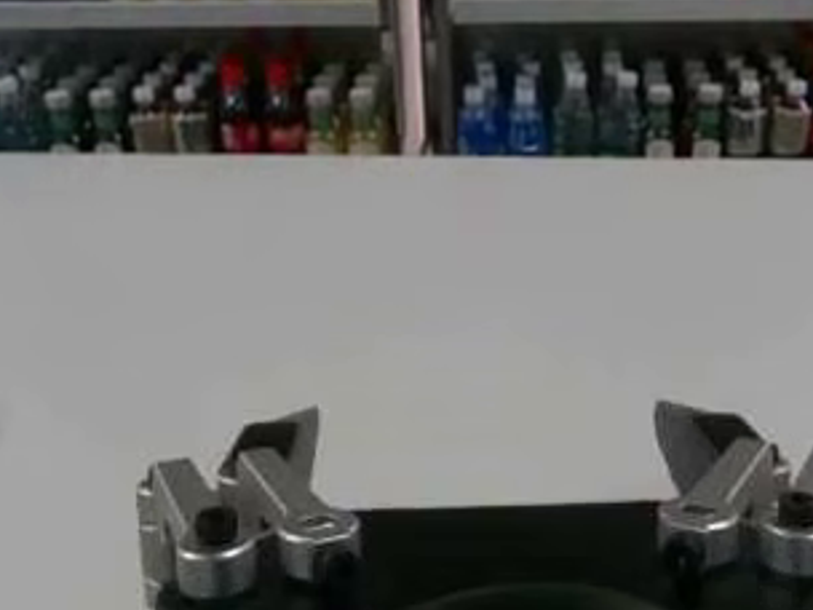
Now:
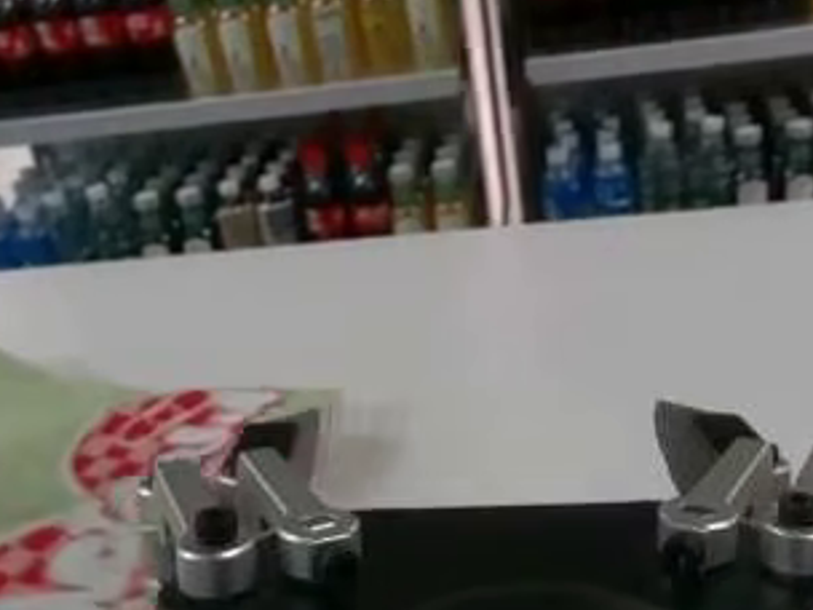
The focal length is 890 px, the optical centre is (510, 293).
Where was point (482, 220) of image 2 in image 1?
[395, 151]
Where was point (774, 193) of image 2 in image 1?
[680, 153]
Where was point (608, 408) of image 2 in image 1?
[421, 327]
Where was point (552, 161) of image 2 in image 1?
[469, 100]
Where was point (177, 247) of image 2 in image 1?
[88, 148]
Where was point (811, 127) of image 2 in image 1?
[722, 92]
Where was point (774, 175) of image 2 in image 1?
[682, 135]
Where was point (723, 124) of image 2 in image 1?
[637, 80]
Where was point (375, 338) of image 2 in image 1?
[226, 248]
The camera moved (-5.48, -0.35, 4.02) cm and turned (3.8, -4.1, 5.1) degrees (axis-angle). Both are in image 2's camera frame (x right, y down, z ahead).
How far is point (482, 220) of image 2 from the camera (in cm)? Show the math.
Match in image 1: (395, 151)
Lens distortion: small
Without the rotation = (395, 151) rotated by (-3.8, 4.1, -5.1) degrees = (451, 219)
Parallax in x = 451 - 482 = -31 px
Pixels from centre = 451 - 510 = -59 px
Depth = (focal length × move right - pixels from centre × move ahead) / parallax = (890 × (-5.48) - (-59) × 4.02) / (-31) = (-4877.2 - (-237.18)) / (-31) = -4640.02 / (-31) = 149.7 cm
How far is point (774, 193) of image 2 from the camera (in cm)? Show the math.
Match in image 1: (680, 153)
Lens distortion: small
Without the rotation = (680, 153) rotated by (-3.8, 4.1, -5.1) degrees = (734, 194)
Parallax in x = 734 - 774 = -40 px
Pixels from centre = 734 - 510 = 224 px
Depth = (focal length × move right - pixels from centre × move ahead) / parallax = (890 × (-5.48) - 224 × 4.02) / (-40) = (-4877.2 - 900.48) / (-40) = -5777.68 / (-40) = 144.4 cm
